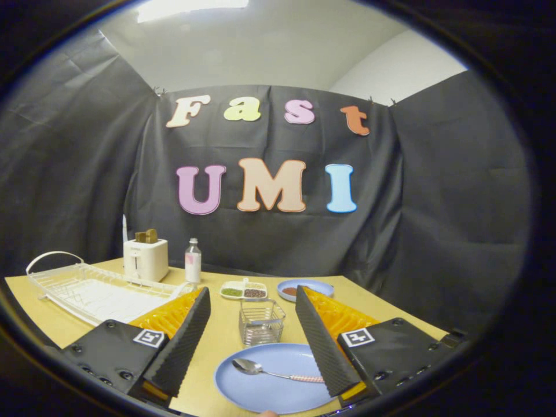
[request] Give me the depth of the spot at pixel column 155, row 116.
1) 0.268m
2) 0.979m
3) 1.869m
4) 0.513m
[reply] 2
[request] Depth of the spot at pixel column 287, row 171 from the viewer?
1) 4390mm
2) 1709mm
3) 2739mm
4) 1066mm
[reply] 4
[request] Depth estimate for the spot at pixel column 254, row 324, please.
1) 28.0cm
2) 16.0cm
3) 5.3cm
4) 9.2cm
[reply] 1
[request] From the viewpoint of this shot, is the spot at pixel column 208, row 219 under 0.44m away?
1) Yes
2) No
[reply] 2
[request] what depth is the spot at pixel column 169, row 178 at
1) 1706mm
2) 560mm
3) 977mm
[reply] 3
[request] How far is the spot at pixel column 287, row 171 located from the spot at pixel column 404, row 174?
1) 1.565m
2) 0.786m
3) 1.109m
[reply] 2
